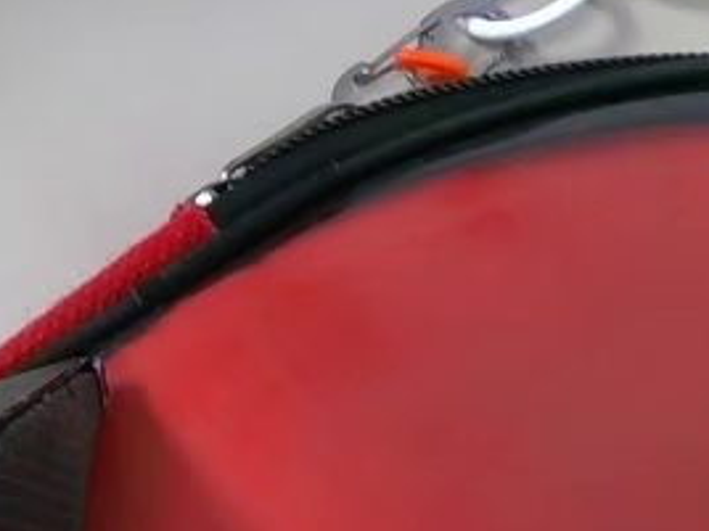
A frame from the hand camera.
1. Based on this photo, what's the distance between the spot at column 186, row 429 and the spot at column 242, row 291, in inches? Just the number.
0.7
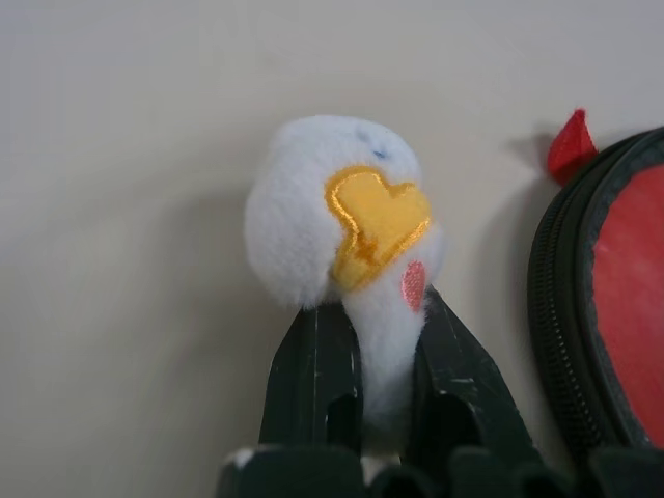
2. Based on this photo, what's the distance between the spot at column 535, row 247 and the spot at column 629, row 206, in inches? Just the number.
1.7
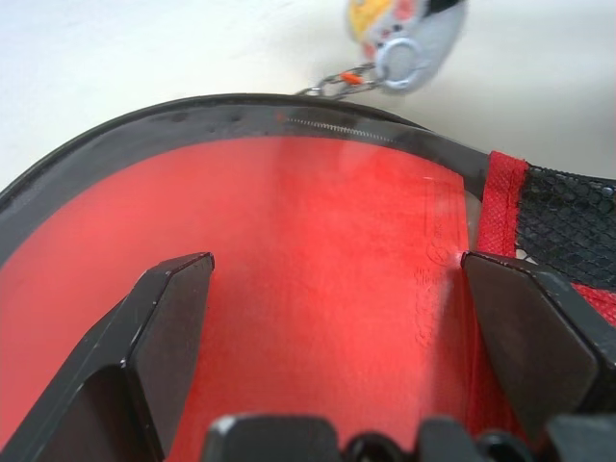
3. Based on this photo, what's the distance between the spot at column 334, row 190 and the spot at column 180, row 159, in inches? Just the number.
2.1
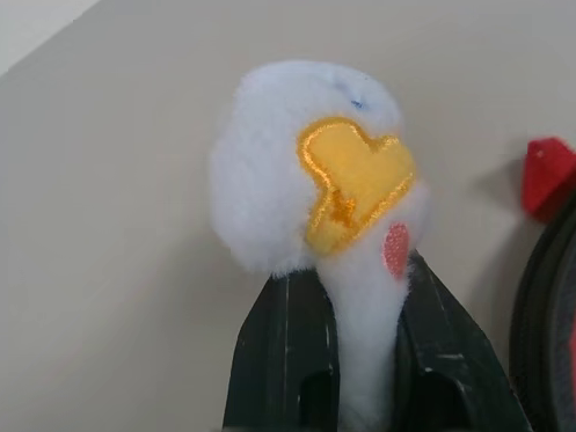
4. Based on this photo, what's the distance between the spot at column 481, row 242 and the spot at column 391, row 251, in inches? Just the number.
3.2
